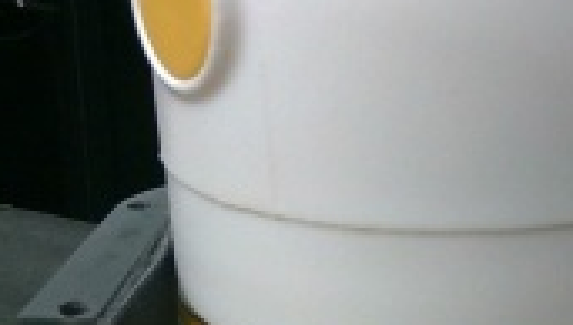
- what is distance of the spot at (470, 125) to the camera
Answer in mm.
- 52 millimeters
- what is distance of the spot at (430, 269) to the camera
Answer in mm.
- 56 millimeters
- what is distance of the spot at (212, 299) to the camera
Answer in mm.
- 69 millimeters
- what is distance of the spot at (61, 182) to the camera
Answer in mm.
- 1459 millimeters
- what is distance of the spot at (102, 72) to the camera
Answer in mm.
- 1382 millimeters
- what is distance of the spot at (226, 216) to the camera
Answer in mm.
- 63 millimeters
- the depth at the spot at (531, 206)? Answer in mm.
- 54 millimeters
